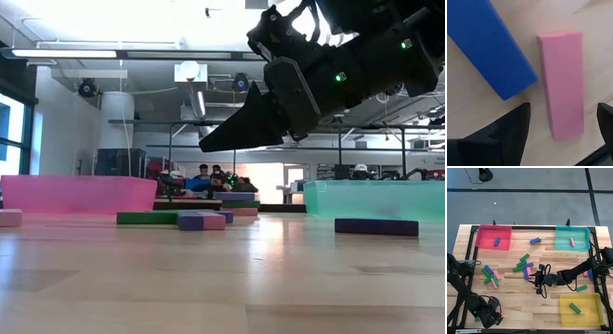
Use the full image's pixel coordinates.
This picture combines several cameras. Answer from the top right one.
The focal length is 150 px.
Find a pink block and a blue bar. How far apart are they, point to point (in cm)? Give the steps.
Pink block: pixel (562, 83), depth ≈ 9.6 cm
Blue bar: pixel (479, 43), depth ≈ 7.2 cm
Gap across the image ≈ 4.6 cm
Depth gap = 9.6 − 7.2 = 2.4 cm
Total distance = √(gap across the image² + depth gap²) = √(4.6² + 2.4²) = 5.2 cm
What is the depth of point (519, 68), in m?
0.083
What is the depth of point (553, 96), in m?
0.099
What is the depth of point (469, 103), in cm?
9.8
